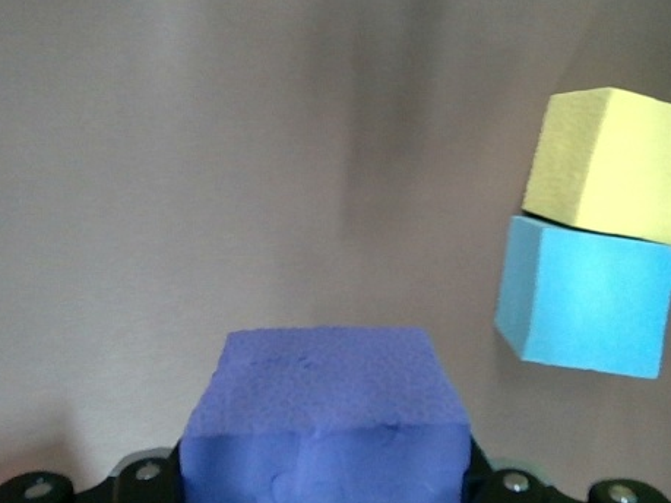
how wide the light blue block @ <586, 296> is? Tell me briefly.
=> Approximately 7.6 cm.
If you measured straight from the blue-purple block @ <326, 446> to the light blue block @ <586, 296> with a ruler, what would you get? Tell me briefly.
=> 16.9 cm
